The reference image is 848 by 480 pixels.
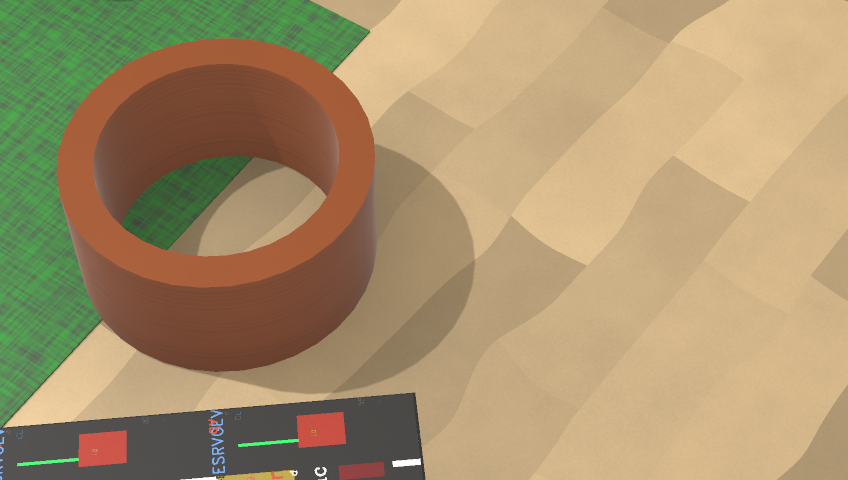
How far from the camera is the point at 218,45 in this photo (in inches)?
20.79

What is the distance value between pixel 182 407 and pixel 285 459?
0.281ft

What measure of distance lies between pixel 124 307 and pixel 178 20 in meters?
0.144

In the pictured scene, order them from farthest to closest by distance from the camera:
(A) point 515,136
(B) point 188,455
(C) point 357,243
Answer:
(A) point 515,136 > (C) point 357,243 > (B) point 188,455

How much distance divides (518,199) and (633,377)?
0.257 feet

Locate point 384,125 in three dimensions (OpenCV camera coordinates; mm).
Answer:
(-14, -41, 573)

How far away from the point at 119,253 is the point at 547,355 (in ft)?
0.458

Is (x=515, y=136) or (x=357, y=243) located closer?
(x=357, y=243)

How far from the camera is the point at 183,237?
54.3 centimetres

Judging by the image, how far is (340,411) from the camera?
438 millimetres

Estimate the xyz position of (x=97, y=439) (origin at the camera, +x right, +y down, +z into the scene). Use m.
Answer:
(-0.087, 0.053, 0.432)

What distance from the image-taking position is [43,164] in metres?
0.559

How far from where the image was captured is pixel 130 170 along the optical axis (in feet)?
1.766

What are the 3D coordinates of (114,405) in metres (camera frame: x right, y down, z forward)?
(-0.097, 0.052, 0.506)

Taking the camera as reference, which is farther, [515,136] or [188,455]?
[515,136]

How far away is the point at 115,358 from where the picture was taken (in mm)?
515

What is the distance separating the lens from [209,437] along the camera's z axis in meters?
0.433

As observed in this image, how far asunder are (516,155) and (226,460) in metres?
0.183

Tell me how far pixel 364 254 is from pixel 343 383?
0.136 ft

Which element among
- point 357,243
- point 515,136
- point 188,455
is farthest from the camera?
point 515,136

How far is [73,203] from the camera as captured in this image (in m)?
0.490

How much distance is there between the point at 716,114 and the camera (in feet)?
1.896

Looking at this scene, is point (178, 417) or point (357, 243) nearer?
point (178, 417)
